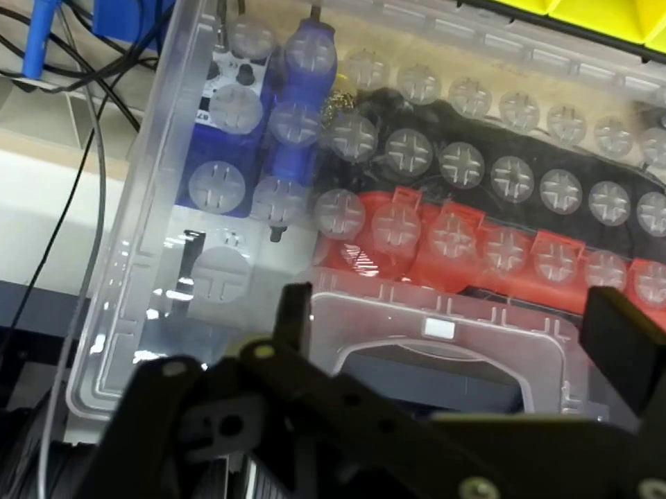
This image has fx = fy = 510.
Checking: how far is pixel (424, 434) from my camera right now? (Unit: metres) Answer: I'd estimate 0.081m.
Checking: how far is pixel (232, 32) from my camera right now? (Unit: metres) Answer: I'd estimate 0.355m.
Checking: how far is pixel (524, 386) from my camera right now? (Unit: metres) Answer: I'd estimate 0.335m.
Checking: how far is pixel (649, 174) from my camera right now? (Unit: metres) Answer: I'd estimate 0.389m.
Checking: how far is pixel (228, 72) from my camera right now? (Unit: metres) Answer: I'd estimate 0.348m.
